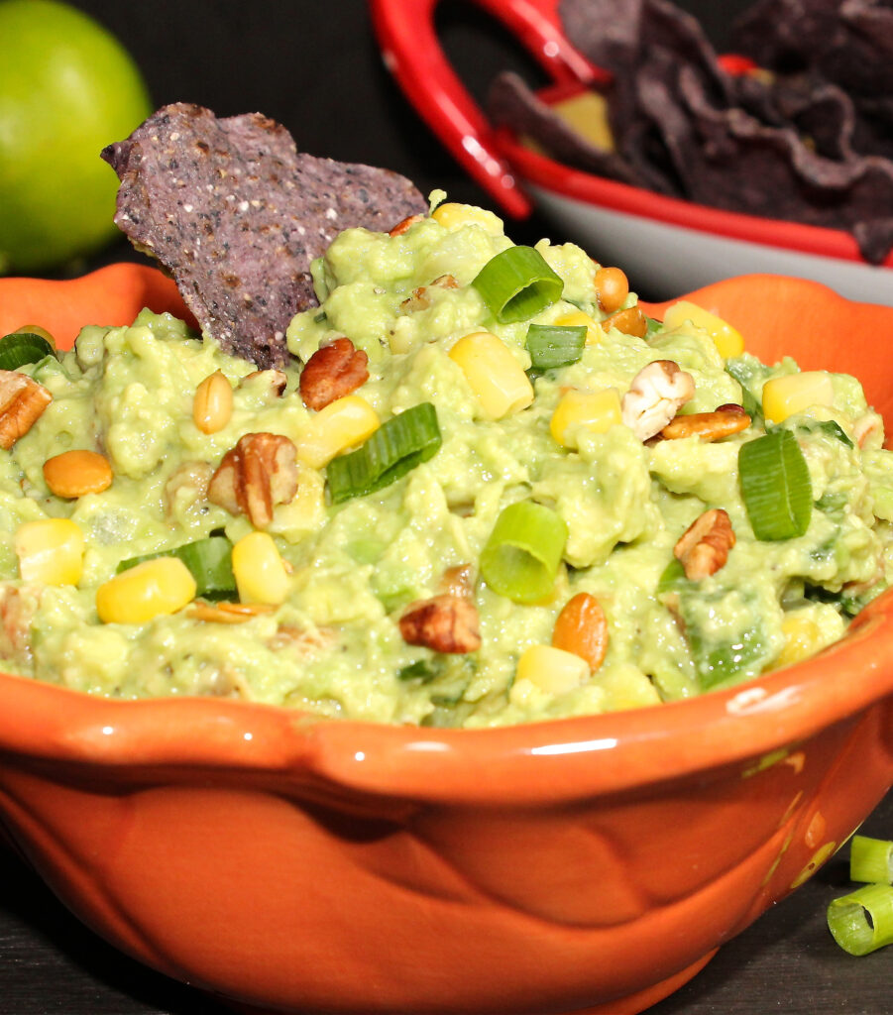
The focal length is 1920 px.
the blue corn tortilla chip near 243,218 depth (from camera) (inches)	10
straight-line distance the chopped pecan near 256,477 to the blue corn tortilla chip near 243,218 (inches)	2
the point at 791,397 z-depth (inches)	10
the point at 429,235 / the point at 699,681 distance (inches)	3
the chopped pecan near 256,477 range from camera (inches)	9
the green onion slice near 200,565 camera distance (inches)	9
